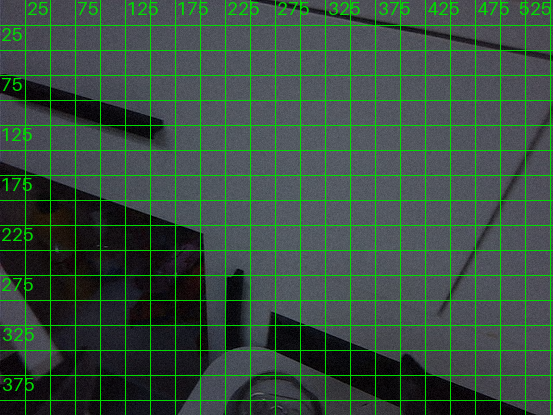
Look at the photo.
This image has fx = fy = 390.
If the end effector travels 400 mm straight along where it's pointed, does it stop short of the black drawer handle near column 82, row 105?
No
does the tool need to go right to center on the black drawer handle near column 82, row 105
No
